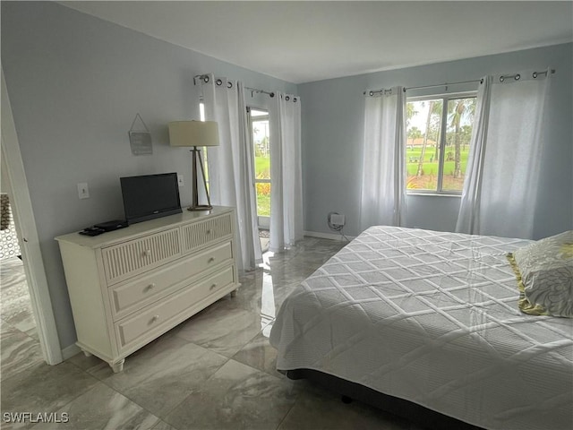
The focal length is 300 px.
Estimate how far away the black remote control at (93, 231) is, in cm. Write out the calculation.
Edges: (78, 232), (105, 232)
Physical size across the line of sight ≈ 17.9 cm
Size in pixels = 105 - 78 = 27 px
Depth = focal length * physical size / size in pixels = 300 * 17.9 / 27 = 198.9 cm
